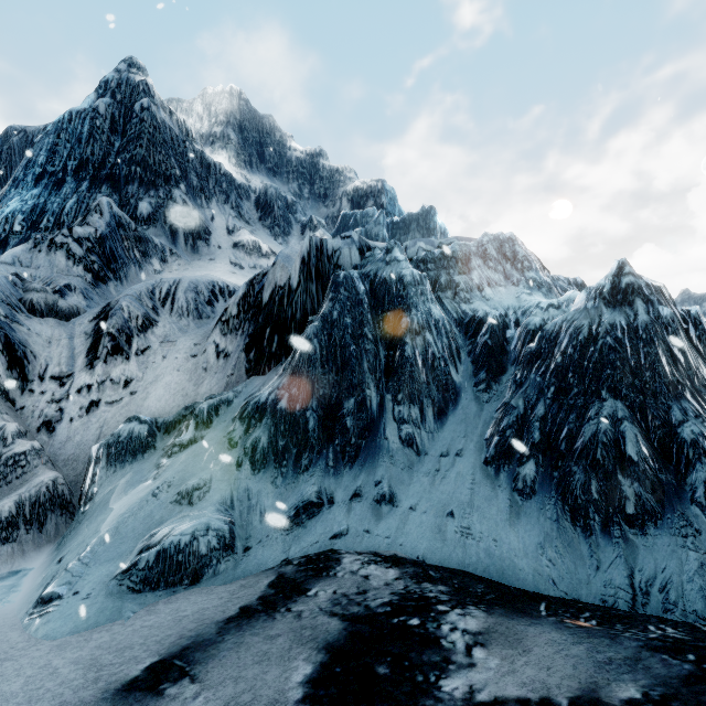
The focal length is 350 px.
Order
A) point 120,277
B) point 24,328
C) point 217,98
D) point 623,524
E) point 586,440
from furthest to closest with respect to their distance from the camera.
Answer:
point 217,98 → point 120,277 → point 24,328 → point 586,440 → point 623,524

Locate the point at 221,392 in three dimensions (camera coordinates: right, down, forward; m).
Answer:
(-2.39, 0.71, 6.40)

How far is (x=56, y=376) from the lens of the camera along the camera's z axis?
5988 mm

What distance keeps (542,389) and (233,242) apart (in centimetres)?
1665

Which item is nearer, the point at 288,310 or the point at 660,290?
the point at 660,290

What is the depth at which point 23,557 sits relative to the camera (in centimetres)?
406

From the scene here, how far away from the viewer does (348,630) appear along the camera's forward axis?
217cm

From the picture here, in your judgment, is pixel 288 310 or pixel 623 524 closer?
pixel 623 524

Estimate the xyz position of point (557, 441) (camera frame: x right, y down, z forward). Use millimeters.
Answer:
(2144, 931, 3699)

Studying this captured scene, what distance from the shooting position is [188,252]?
1568 centimetres

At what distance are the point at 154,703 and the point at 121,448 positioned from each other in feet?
13.1

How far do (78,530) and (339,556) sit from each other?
11.1ft

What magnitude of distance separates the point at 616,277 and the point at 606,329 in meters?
0.91

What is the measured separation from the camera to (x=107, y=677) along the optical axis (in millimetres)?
2186

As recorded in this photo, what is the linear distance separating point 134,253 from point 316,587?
11722 millimetres

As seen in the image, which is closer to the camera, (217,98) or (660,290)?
(660,290)

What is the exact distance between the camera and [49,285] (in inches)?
298

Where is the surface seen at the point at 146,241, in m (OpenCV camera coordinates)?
(-7.29, -3.95, 12.45)

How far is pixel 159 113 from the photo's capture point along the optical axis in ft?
61.1

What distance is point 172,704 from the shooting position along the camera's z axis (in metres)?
1.90

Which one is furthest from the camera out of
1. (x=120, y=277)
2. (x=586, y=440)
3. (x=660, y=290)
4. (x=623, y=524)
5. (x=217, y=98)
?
(x=217, y=98)

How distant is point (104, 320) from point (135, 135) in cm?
1503

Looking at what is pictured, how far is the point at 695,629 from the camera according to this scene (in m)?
1.82
